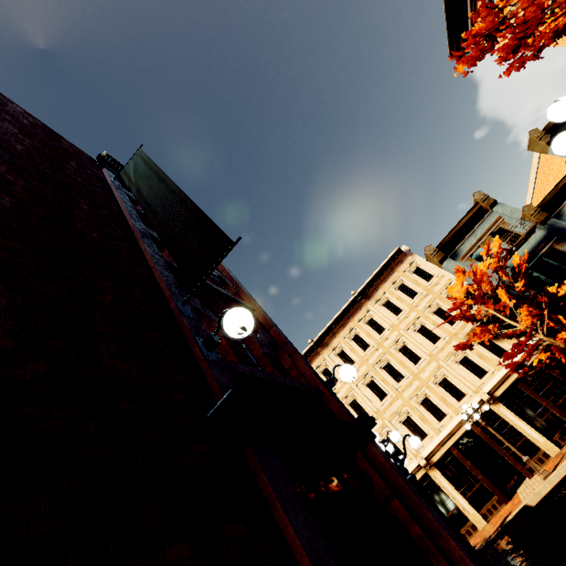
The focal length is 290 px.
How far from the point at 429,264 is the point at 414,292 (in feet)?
7.49

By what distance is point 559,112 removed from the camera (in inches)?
124

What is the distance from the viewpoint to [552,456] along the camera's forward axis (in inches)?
552

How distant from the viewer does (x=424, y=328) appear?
19.5 meters

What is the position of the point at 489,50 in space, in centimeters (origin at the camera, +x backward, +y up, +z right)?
(-1012, 804, 715)

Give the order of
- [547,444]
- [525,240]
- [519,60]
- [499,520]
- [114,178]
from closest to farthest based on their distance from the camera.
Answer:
[114,178]
[519,60]
[499,520]
[547,444]
[525,240]

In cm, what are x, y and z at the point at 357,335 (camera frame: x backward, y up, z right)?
(-2174, -386, 556)

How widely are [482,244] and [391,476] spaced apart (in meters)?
19.6

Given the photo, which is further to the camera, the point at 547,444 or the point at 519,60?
the point at 547,444

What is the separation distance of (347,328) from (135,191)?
746 inches

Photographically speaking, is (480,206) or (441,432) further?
(480,206)

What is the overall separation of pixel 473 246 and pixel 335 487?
67.3 ft

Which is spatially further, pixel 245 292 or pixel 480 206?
pixel 480 206

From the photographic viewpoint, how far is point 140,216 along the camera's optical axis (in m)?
6.57

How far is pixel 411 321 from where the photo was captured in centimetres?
1989

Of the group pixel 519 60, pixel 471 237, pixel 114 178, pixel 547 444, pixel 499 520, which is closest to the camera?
pixel 114 178

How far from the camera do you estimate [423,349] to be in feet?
61.7

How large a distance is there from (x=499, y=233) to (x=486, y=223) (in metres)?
1.05

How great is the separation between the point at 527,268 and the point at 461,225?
17.8ft

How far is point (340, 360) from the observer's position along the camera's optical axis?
2161 cm

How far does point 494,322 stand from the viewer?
17.5m

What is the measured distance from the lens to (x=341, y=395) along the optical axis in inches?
806

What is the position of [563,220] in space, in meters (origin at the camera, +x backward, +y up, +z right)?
(-17.38, 3.70, 16.65)
